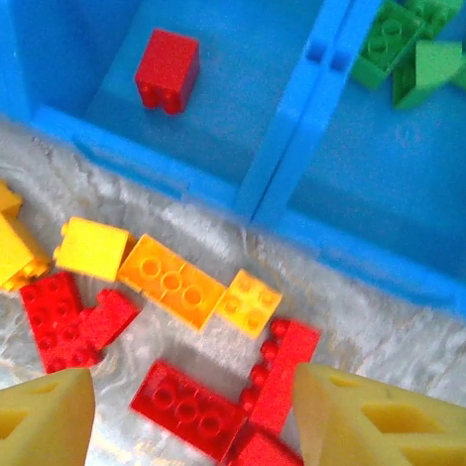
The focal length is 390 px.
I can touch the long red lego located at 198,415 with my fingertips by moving 0.5 cm to the right, 12.4 cm down and 9.5 cm forward.
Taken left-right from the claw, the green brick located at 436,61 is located 15.5 cm to the right.
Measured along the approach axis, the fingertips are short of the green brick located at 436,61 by 19.6 cm.
